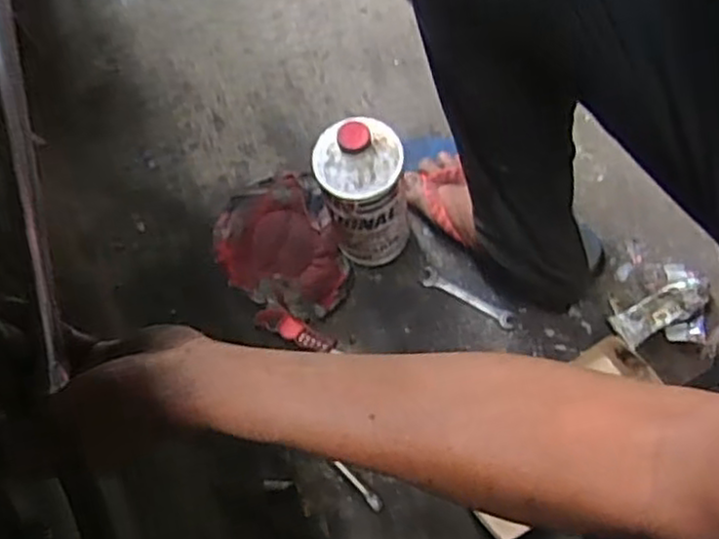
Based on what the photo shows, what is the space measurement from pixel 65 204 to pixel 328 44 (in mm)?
386

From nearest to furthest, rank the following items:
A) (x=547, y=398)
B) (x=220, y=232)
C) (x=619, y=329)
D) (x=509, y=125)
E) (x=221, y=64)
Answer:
1. (x=547, y=398)
2. (x=509, y=125)
3. (x=619, y=329)
4. (x=220, y=232)
5. (x=221, y=64)

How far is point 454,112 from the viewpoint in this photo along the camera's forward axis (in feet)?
1.958

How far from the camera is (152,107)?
94.9cm

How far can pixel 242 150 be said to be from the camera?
91.7 centimetres

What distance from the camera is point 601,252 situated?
80.7cm

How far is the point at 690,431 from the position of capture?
0.309 m

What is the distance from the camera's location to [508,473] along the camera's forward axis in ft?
1.077

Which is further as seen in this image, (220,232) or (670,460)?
(220,232)

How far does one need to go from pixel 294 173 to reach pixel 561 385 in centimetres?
58.8

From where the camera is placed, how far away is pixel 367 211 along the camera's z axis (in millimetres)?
701

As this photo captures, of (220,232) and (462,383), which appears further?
(220,232)

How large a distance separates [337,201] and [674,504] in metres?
0.469

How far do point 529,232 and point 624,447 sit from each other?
1.297 ft

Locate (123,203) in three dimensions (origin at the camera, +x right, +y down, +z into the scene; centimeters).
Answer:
(-28.6, -7.9, 89.6)

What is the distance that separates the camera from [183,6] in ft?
3.296

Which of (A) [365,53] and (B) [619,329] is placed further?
(A) [365,53]

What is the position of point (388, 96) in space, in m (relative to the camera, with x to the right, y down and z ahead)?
(0.037, -0.214, 0.908)

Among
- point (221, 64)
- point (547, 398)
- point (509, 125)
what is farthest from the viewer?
point (221, 64)

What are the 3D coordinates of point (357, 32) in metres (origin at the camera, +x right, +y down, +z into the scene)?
(-0.001, -0.308, 0.963)

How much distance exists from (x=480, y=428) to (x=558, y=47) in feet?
0.982

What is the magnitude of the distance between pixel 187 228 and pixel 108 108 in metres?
0.194

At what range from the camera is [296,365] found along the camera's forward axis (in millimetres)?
376
